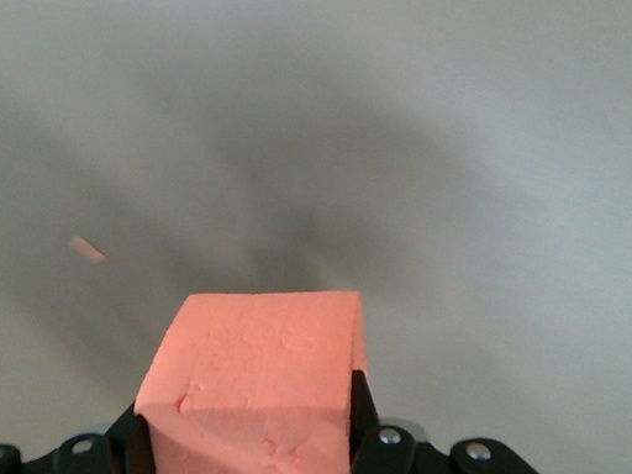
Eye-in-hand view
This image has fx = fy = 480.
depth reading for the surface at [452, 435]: 11.0 in
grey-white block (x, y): Not found
